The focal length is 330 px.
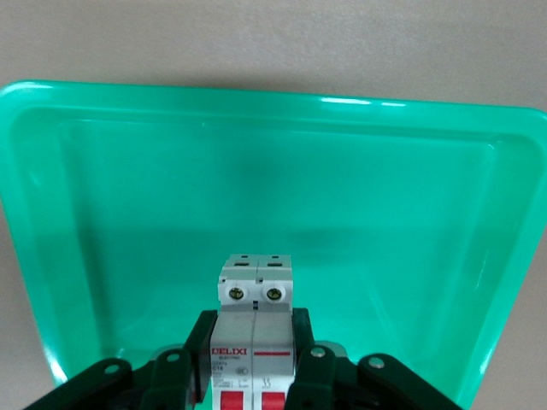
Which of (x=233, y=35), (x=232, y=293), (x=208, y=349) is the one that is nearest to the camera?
(x=208, y=349)

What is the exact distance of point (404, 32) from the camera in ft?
0.60

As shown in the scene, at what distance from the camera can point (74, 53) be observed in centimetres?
18.9

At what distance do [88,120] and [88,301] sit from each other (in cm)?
14.3

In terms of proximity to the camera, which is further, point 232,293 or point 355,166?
point 355,166

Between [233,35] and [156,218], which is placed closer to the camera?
[233,35]

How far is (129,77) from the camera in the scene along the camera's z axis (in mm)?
194

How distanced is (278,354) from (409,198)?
138 millimetres

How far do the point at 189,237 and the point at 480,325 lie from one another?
21.4 centimetres

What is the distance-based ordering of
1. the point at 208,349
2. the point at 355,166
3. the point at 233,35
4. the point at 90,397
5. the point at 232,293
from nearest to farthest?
the point at 90,397, the point at 208,349, the point at 232,293, the point at 233,35, the point at 355,166

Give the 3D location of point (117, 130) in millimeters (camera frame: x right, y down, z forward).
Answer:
(-99, -47, 205)

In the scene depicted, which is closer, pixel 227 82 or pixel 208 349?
pixel 208 349

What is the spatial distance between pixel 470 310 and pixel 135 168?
0.828 feet

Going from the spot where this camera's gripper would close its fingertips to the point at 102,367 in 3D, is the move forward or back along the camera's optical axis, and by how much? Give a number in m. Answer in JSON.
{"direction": "back", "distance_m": 0.057}

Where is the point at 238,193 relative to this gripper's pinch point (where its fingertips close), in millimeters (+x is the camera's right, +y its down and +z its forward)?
(-14, -68, 57)

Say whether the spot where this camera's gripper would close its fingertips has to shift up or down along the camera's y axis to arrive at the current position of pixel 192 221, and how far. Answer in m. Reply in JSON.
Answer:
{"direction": "up", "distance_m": 0.049}

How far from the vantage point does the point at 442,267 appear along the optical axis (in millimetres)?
241

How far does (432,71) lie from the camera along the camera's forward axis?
0.623 ft

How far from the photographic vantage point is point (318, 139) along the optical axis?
0.21 meters

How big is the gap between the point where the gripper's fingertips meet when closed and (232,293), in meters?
0.02

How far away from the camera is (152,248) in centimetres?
23.9

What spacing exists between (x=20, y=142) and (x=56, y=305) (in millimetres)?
120

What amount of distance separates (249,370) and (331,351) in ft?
0.14

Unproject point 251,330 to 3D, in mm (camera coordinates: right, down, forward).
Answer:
(-11, 55, 147)

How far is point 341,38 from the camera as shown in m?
0.18

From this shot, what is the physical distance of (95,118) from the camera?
201 mm

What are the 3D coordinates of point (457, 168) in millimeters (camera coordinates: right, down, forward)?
(117, -24, 211)
